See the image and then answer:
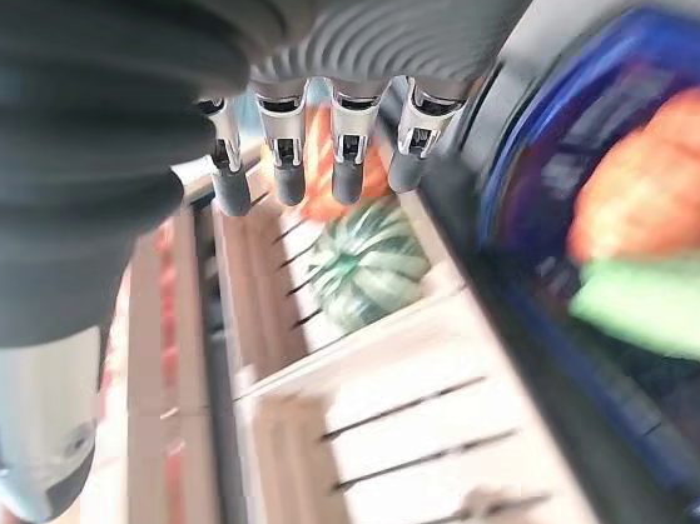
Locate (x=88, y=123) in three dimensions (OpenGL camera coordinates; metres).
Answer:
(-0.030, 0.016, -0.045)

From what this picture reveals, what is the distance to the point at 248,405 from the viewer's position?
576 millimetres

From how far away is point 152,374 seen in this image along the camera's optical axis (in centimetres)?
54.8

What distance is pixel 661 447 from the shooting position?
0.40 metres

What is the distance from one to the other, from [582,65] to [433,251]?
0.25 metres

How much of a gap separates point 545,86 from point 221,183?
1.547ft

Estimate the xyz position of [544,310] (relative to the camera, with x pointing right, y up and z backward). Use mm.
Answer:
(237, -62, -508)

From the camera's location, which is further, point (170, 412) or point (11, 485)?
point (170, 412)

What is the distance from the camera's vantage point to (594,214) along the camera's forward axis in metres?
0.49

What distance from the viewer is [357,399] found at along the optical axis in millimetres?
651

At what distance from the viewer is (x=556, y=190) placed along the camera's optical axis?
57.8 centimetres

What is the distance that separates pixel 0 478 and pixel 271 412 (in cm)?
58.3

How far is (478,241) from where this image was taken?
583 millimetres

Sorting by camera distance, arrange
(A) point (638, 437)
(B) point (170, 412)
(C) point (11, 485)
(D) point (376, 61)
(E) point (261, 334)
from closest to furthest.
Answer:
1. (C) point (11, 485)
2. (D) point (376, 61)
3. (A) point (638, 437)
4. (B) point (170, 412)
5. (E) point (261, 334)

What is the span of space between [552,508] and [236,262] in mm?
608

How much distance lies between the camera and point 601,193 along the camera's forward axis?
1.586 ft

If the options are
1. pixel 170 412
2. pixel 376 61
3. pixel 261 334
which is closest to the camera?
pixel 376 61

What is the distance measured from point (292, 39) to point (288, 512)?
0.61 meters

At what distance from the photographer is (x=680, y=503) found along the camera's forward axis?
0.38m

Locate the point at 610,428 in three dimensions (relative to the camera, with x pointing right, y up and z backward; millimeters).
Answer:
(273, -176, -430)

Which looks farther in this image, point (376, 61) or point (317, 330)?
point (317, 330)

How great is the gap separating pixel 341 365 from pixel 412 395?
129mm

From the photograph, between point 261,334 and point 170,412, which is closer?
point 170,412
